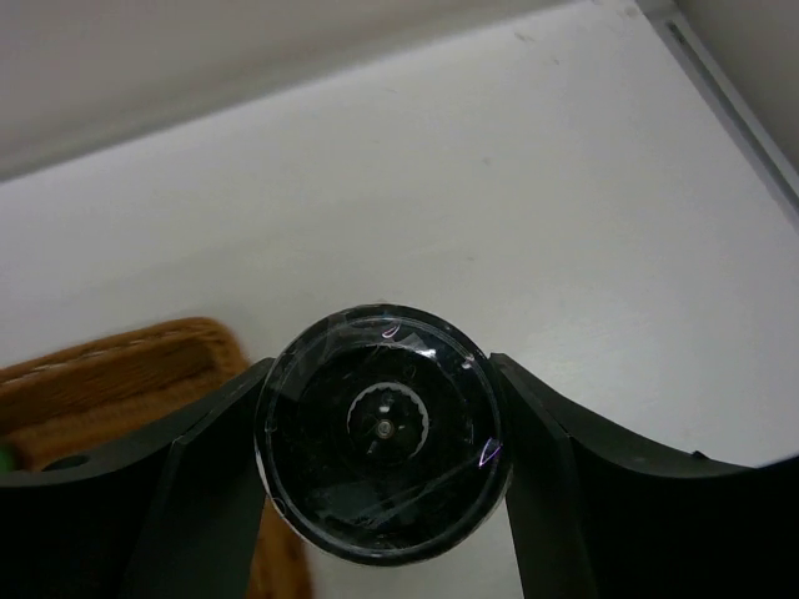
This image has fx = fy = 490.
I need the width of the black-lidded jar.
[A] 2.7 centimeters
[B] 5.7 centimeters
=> B
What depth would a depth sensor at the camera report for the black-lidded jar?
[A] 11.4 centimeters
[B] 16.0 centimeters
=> A
